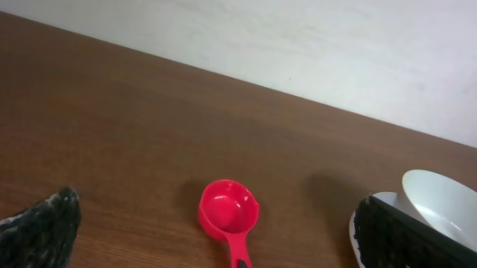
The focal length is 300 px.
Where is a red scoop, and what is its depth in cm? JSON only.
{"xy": [227, 205], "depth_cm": 31.2}
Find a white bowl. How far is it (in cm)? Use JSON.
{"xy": [436, 200], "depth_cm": 33.4}
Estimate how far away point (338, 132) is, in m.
0.548
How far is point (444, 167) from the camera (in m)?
0.540
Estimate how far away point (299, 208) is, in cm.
34.9
